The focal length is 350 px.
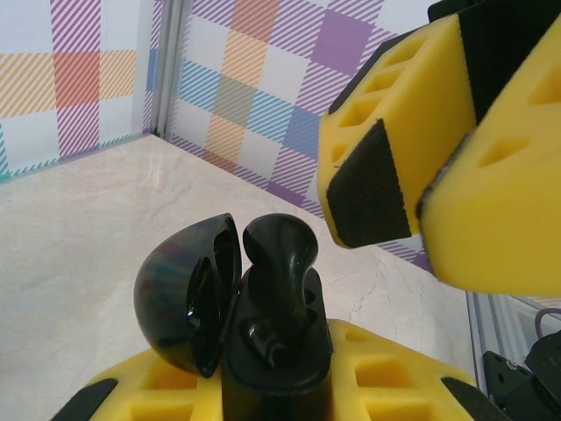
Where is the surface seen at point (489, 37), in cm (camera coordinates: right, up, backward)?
(5.7, 4.6, -9.0)

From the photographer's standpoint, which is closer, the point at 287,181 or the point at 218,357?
the point at 218,357

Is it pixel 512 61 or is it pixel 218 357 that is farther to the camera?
pixel 512 61

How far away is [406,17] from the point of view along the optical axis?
55.7 centimetres

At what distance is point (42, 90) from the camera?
52.5cm

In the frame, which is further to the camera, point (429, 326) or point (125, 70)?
point (125, 70)

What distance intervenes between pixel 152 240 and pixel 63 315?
0.506 feet

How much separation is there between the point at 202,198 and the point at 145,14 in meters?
0.37

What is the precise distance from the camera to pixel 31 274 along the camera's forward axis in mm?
387

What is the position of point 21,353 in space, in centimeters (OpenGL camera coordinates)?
(-23.7, -13.2, -31.8)

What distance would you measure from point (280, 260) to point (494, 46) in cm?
8.2

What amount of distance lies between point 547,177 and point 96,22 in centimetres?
68.6

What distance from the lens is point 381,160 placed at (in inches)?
2.90

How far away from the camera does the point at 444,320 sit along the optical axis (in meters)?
0.54

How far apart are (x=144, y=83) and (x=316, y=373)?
2.568 ft

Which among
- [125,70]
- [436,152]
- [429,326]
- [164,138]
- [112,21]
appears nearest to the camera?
[436,152]

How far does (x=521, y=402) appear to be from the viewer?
397mm

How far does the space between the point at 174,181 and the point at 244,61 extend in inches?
11.17

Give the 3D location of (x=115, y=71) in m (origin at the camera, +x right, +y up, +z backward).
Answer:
(-0.300, 0.262, -0.639)

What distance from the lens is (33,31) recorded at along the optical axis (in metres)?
0.48

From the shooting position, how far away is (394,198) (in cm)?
7.7

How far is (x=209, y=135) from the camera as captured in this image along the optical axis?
0.79m

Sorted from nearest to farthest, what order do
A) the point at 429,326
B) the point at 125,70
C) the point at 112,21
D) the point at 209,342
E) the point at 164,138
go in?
the point at 209,342
the point at 429,326
the point at 112,21
the point at 125,70
the point at 164,138
